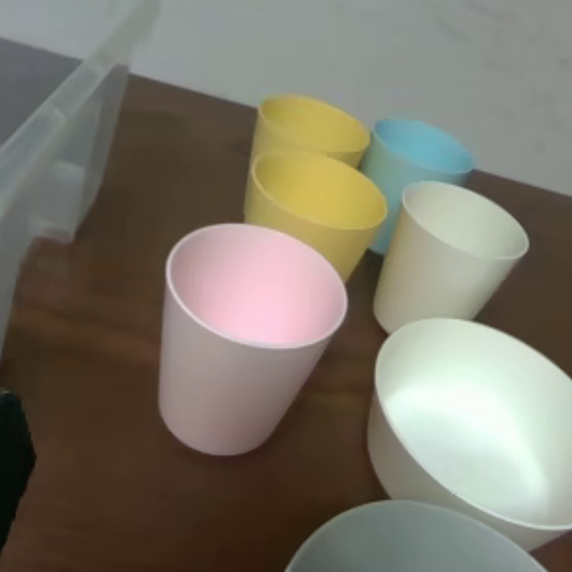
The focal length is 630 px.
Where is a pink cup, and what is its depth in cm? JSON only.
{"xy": [255, 306], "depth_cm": 30.5}
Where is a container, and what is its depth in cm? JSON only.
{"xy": [489, 438], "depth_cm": 34.0}
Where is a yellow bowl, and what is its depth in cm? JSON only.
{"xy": [312, 199], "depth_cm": 37.1}
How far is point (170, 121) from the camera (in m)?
0.537
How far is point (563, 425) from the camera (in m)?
0.324
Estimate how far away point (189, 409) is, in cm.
26.5
